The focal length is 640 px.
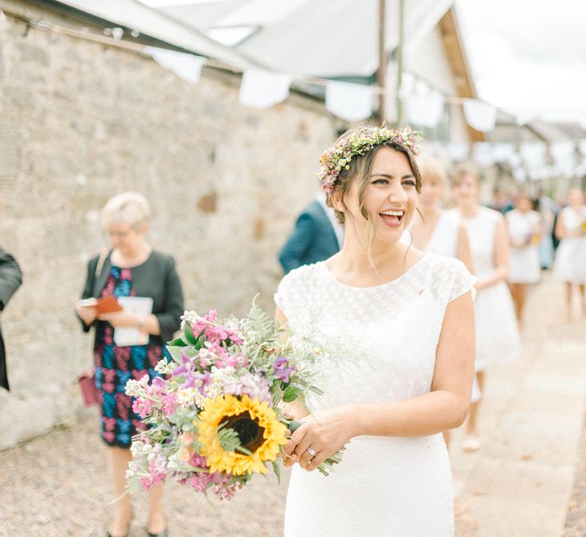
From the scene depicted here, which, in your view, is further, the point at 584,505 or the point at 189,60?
the point at 189,60

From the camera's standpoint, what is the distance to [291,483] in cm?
215

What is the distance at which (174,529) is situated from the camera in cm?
375

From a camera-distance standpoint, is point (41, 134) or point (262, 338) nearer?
point (262, 338)

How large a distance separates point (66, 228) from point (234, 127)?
2.88 meters

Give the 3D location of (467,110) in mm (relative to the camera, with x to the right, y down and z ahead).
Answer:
(2545, -2300, 9359)

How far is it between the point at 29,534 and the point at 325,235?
99.7 inches

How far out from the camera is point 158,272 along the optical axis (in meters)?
3.64

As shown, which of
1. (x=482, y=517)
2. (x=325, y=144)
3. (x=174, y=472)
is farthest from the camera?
(x=325, y=144)

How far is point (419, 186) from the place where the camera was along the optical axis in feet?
6.88

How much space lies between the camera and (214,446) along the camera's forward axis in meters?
1.52

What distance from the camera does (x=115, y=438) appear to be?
11.6 ft

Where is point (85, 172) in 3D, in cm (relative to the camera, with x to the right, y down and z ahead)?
(-171, -79, 528)

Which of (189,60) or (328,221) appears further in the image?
(189,60)

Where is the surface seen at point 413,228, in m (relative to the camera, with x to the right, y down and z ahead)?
(0.78, -0.26, 4.18)

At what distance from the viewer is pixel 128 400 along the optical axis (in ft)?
11.5

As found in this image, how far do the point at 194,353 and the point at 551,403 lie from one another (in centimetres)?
530

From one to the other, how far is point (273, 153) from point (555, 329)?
494 centimetres

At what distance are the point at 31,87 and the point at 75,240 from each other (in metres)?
1.21

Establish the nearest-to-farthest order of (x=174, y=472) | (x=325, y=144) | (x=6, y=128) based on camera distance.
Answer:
(x=174, y=472) < (x=6, y=128) < (x=325, y=144)

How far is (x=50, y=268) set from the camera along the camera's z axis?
499cm

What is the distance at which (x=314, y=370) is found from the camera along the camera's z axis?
1681 mm

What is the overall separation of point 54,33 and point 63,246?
1.63m
